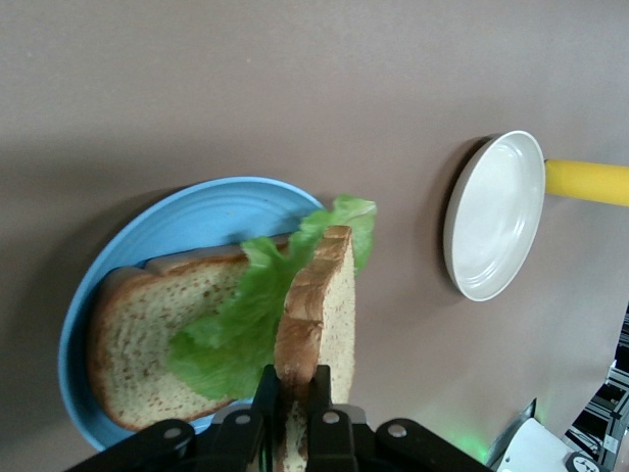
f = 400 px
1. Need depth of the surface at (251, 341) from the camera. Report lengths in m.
0.257
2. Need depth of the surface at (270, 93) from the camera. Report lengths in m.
0.258
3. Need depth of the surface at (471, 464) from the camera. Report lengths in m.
0.094
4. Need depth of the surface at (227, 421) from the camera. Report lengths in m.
0.117
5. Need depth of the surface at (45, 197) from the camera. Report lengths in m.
0.197
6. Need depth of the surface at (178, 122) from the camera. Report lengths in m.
0.227
